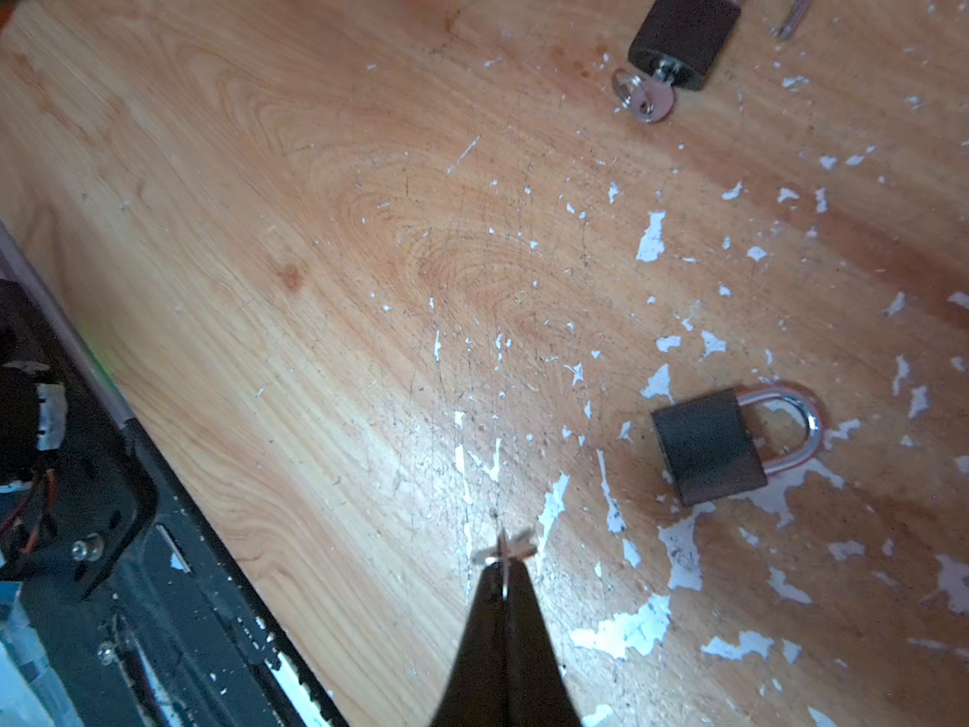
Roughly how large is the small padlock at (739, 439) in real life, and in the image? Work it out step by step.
Real size: about 5.3 cm
Opposite edges: (665, 461), (820, 416)
Size in the image = sqrt((820 - 665)^2 + (461 - 416)^2) = 161 px
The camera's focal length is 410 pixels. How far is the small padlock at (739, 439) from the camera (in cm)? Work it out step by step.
Distance from the camera = focal length * real size / size in the image = 410 * 5.3 / 161 = 13.5 cm
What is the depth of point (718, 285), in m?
0.15
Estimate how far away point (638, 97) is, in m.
0.17
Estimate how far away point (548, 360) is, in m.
0.17
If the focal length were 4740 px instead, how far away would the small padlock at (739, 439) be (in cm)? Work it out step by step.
Distance from the camera = focal length * real size / size in the image = 4740 * 5.3 / 161 = 156.0 cm
